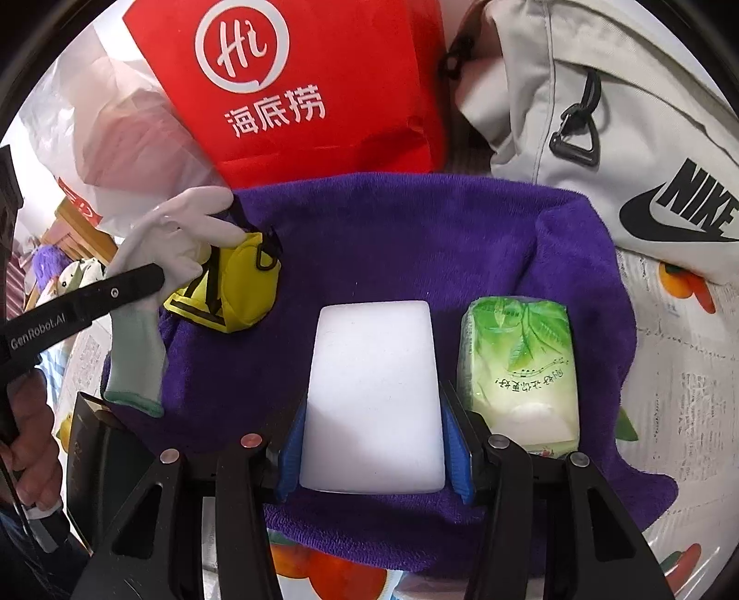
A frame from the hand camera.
(1) In this picture, how far from the camera is the surface at (x=236, y=311)?
Solution: ~6.4 inches
(2) the glove at (x=170, y=249) further than 9 inches from cam
Answer yes or no.
Solution: No
(3) What distance is there between the glove at (x=170, y=249) and the green tissue pack at (x=522, y=369)?
Solution: ~8.0 inches
(4) 9 inches — is the surface at (x=314, y=457) closer than that to the camera? Answer yes or no.
Solution: Yes
(5) Please determine how far apart the purple towel at (x=407, y=240) and the white foam sponge block at (x=374, y=396) are.
Solution: ~4.5 inches
(6) Can you estimate how far the surface at (x=314, y=457) is from the yellow pouch at (x=240, y=286)?
Solution: ~4.7 inches
